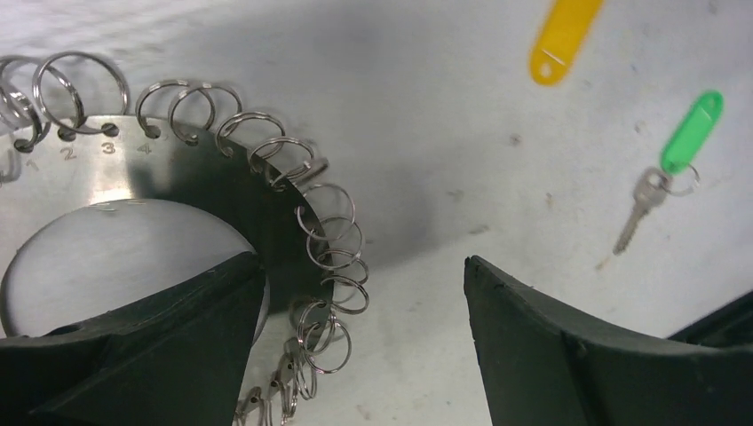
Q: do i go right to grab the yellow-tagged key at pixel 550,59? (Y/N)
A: Y
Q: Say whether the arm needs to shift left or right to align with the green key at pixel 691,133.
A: Right
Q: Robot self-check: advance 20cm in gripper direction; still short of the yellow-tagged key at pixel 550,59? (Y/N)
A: N
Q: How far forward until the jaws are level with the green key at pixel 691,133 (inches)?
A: 3.5in
